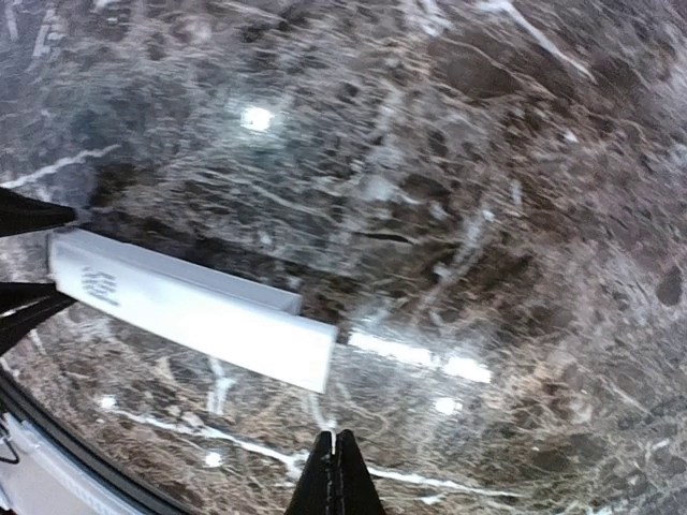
1. What distance is there between the surface at (59, 70) and the surface at (40, 339), in millimetres? No need to be exact. Just the number.
204
2. What's the camera depth reading for the surface at (554, 53), in millimetres? No need to be exact. Just the number.
107
3. For this image, determine the depth of the surface at (59, 70). (Unit: millimetres) No need to be exact. Just the number.
170
4. Can you measure the surface at (597, 371) to the surface at (624, 61), in millimetres? No need to be exact. Just the number.
129
5. Tell me the distance from the camera to the surface at (624, 61). (Unit: millimetres) No need to be exact. Just the number.
98
6. Estimate the distance from the camera to the surface at (261, 268). (Unit: millimetres) No need to be exact. Just the number.
156
7. Checking: how far is the surface at (34, 264) from my camera right now, in millimetres? No need to be exact. Just the number.
209
8. Find the depth of the surface at (597, 371). (Unit: millimetres) No need to be exact. Just the number.
125
